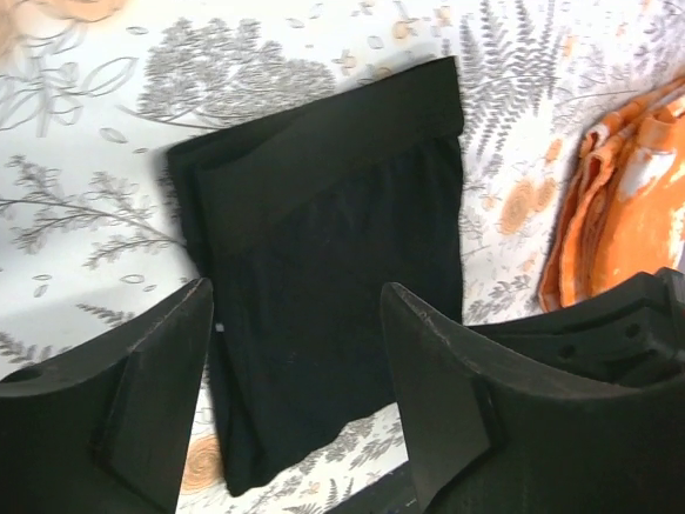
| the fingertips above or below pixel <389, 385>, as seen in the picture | Above. |
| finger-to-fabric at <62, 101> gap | 0.10 m. |
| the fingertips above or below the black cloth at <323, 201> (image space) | Below. |
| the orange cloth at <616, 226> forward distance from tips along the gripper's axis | 0.17 m. |
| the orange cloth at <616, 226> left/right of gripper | Right. |
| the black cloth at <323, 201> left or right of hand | Right. |
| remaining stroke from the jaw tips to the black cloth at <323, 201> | 0.07 m. |
